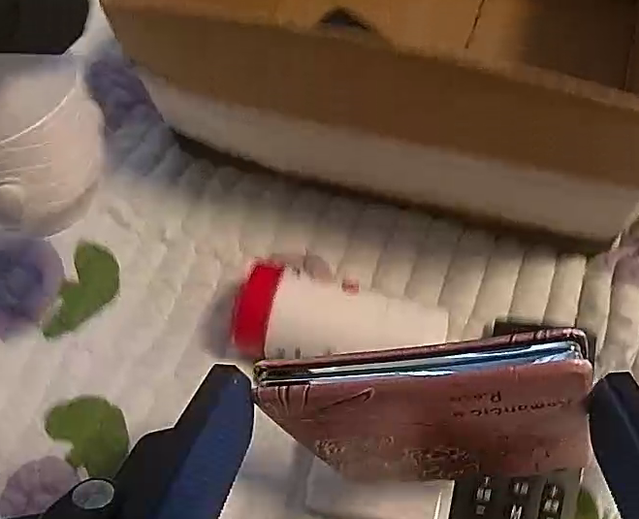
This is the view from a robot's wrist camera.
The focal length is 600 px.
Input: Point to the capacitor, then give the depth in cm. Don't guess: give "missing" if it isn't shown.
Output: missing
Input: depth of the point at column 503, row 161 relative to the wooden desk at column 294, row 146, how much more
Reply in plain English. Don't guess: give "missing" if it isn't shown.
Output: missing
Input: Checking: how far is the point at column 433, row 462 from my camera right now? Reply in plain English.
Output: Approximately 14.4 centimetres.
